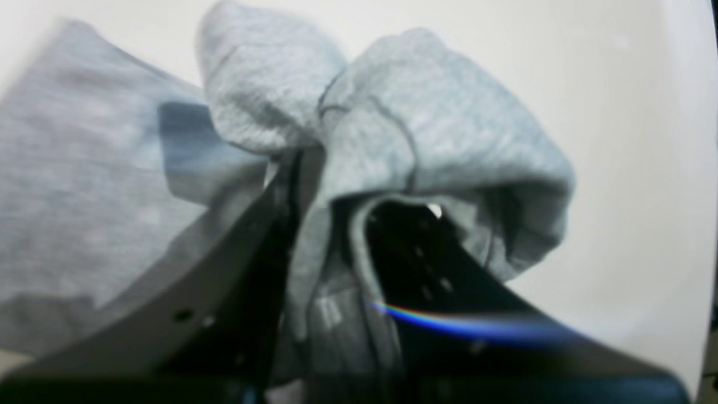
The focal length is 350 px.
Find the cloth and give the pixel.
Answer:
(391, 124)

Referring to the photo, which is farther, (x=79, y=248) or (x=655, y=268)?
(x=655, y=268)

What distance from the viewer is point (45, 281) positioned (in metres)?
0.152

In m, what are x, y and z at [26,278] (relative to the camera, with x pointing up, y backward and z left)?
(-0.033, -0.149, 0.144)

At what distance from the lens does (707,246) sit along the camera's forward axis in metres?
0.476

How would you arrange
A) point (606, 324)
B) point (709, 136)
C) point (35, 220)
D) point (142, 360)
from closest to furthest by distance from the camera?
point (142, 360)
point (35, 220)
point (606, 324)
point (709, 136)

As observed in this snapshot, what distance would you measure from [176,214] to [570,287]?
34.4 cm

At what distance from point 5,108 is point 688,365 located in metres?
0.689

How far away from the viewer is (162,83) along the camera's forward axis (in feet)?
0.604

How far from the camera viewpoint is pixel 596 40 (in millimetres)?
380

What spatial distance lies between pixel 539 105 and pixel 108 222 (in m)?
0.352

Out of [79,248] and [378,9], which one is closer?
[79,248]

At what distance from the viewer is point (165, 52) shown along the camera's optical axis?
7.48 inches

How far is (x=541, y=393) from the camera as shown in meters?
0.038

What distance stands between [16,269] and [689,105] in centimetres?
70.2

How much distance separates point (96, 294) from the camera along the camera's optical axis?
0.159 metres

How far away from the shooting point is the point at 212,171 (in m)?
0.176

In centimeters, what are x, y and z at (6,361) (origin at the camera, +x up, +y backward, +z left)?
(-6.8, -14.6, 15.0)
